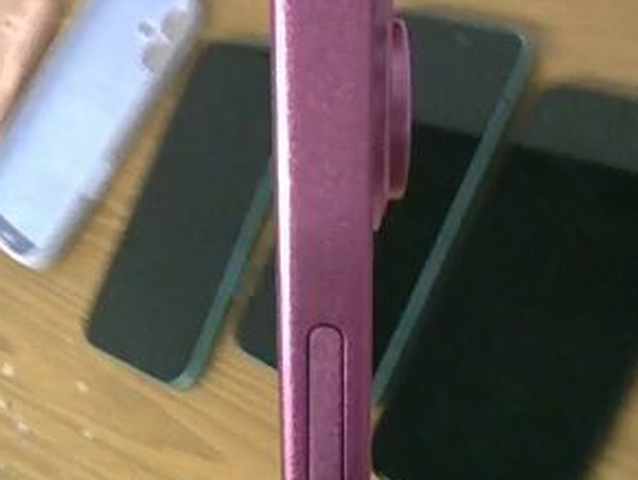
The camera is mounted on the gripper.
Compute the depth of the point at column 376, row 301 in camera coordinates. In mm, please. Around 301 mm
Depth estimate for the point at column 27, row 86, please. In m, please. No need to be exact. Around 0.46 m
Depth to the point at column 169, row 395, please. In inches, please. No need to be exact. Around 14 in
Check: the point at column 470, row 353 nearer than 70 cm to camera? Yes
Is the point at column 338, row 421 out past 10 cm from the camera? No
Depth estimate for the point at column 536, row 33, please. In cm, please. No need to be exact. Around 31 cm
